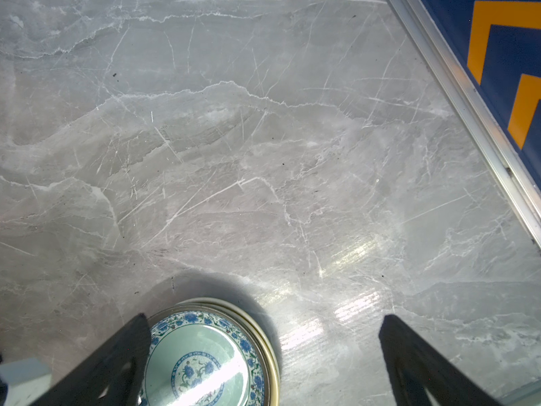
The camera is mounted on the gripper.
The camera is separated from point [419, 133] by 23.0 cm.
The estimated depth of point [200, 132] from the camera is 25.4 cm.
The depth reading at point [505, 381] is 22.3 cm.
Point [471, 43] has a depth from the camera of 24.6 cm.
